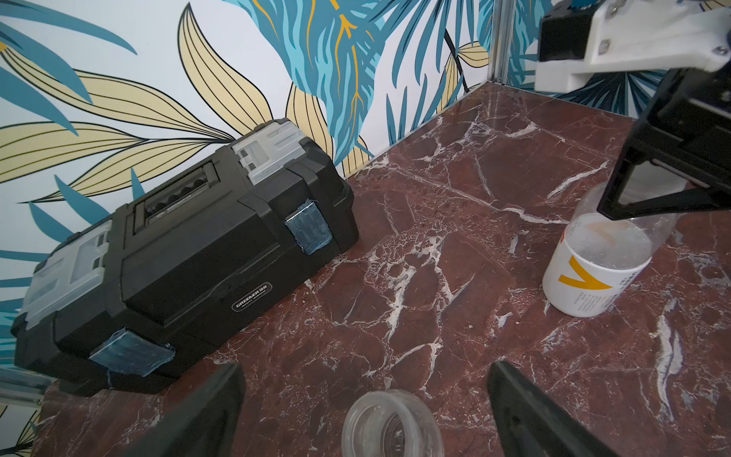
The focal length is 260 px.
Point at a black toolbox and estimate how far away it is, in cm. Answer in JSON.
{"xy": [189, 254], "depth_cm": 29.9}
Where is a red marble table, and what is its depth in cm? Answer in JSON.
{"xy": [434, 198], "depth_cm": 48.1}
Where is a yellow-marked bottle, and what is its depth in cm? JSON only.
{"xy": [592, 269], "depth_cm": 24.5}
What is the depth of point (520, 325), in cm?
32.1
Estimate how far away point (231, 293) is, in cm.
35.2
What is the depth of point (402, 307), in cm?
37.3
